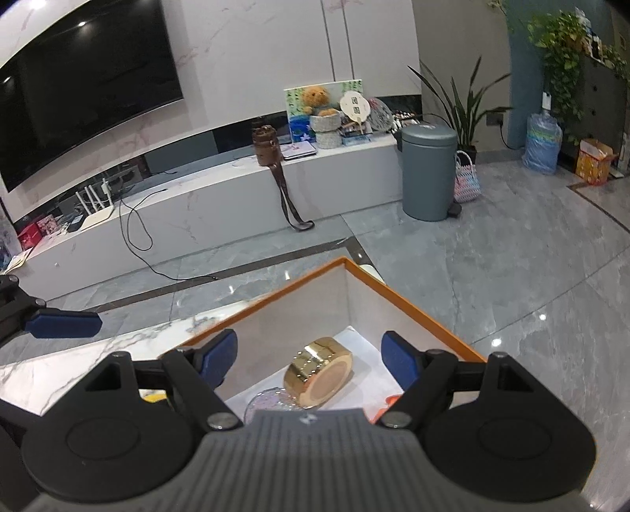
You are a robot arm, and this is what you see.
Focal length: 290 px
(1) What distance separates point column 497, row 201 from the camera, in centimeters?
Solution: 129.0 cm.
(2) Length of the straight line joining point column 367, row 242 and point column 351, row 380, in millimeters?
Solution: 926 mm.
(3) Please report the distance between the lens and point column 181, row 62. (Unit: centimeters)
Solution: 100.6 cm.
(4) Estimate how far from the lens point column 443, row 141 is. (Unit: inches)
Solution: 39.2 in.
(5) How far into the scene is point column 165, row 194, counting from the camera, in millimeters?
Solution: 1196 mm.
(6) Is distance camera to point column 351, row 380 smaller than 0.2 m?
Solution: No.
